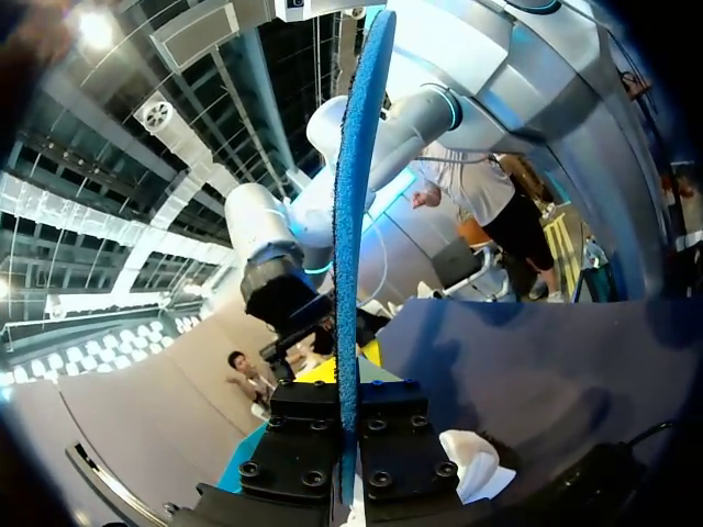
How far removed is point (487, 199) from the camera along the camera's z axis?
1044mm

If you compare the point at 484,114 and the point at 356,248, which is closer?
the point at 356,248

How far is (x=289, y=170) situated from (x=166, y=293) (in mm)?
5634

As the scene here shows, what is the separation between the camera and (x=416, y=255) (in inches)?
82.15

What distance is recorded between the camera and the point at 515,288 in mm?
1423

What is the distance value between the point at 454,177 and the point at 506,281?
83.5cm

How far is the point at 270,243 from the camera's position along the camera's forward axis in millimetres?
288

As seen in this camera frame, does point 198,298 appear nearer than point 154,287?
No

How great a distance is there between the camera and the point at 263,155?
18.726 feet

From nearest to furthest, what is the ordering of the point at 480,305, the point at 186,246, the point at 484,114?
1. the point at 484,114
2. the point at 480,305
3. the point at 186,246

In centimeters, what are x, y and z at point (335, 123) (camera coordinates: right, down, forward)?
(-2.3, -24.5, 33.7)

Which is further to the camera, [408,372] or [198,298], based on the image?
[198,298]

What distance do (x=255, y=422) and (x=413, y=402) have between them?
2.750 meters

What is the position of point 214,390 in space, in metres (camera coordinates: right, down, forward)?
(-1.426, 1.284, 1.915)

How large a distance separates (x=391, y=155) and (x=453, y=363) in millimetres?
445

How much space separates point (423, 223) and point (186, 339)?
2.736 m

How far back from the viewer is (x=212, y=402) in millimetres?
1805

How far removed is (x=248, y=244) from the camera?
11.53 inches

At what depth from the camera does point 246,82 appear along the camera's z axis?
337.9cm

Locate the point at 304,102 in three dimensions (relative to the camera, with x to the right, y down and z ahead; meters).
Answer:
(-1.231, -4.588, 5.131)

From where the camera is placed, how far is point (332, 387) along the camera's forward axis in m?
0.083

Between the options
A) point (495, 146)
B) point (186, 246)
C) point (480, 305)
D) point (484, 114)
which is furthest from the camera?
point (186, 246)

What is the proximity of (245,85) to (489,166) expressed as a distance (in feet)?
16.881
